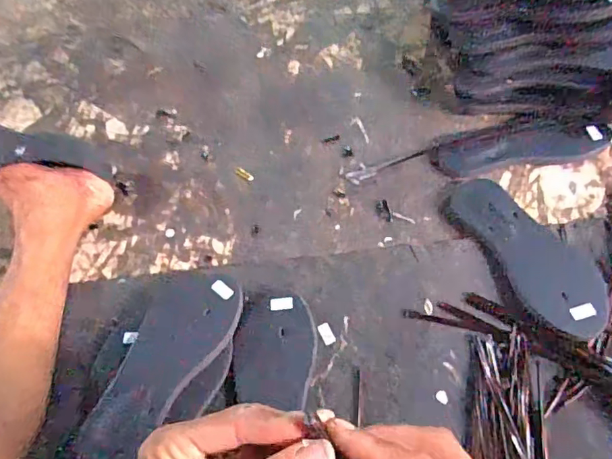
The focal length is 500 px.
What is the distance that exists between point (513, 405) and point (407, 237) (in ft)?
0.752

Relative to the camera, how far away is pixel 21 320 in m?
0.588

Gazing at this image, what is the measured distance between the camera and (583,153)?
65.9 centimetres

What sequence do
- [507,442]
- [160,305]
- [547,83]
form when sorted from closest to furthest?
[507,442] → [160,305] → [547,83]

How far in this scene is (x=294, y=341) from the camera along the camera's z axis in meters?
0.569

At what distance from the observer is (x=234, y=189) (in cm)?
70.7

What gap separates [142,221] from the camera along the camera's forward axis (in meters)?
0.708

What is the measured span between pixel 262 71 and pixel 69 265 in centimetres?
41.1

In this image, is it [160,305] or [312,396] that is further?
[160,305]

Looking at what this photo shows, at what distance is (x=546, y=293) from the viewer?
0.540m

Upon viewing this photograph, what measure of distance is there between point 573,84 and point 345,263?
0.395 m

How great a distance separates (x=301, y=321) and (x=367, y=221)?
0.531 feet

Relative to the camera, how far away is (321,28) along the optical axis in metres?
0.847

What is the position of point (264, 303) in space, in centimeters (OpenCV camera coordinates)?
(-4.7, 8.6, 58.5)

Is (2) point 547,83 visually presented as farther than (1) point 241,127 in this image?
No

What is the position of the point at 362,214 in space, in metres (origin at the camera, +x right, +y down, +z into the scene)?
(0.074, -0.020, 0.660)

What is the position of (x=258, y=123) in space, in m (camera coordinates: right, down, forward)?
(-0.071, -0.160, 0.762)

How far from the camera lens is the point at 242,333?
56.8 centimetres

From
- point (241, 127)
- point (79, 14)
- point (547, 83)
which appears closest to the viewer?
point (547, 83)

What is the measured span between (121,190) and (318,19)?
0.435 metres

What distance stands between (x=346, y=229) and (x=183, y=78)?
40.4cm

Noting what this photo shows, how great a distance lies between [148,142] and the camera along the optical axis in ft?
2.529

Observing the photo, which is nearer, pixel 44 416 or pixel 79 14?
pixel 44 416
